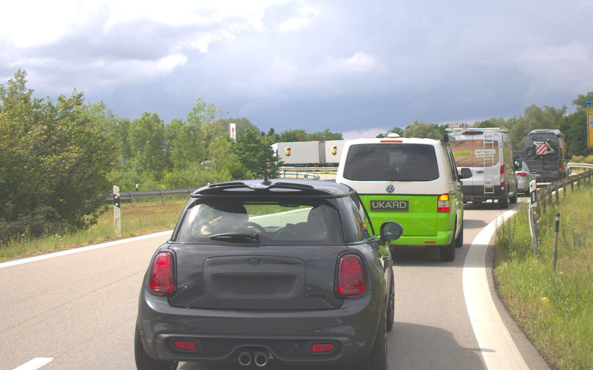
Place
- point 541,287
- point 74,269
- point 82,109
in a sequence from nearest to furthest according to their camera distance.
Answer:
1. point 541,287
2. point 74,269
3. point 82,109

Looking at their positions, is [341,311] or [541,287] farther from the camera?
[541,287]

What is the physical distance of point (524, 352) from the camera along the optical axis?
30.3 ft

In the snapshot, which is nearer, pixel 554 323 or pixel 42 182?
pixel 554 323

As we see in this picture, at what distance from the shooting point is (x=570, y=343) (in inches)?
379

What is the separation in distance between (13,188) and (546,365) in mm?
24179

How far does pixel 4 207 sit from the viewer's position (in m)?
33.1

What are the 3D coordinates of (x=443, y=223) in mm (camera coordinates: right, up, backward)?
(2186, -577, -16725)

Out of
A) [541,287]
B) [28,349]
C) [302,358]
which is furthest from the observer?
[541,287]

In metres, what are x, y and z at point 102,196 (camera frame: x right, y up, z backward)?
(-5.69, -0.33, -33.07)

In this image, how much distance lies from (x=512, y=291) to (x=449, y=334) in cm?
321

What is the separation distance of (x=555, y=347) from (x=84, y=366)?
3984 mm

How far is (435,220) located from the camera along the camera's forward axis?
16723 mm

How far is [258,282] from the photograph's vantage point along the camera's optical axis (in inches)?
293

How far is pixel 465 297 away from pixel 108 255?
7.91m

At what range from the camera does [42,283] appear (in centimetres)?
1456

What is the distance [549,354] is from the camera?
9234 mm

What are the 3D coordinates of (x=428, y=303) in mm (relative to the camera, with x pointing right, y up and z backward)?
(1465, -1310, -12471)

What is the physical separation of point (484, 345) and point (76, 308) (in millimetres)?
4669

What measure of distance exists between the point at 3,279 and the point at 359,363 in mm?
9045

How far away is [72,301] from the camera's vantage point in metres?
12.6

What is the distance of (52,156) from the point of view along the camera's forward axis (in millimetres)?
33102

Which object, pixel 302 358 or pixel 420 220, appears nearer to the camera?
pixel 302 358
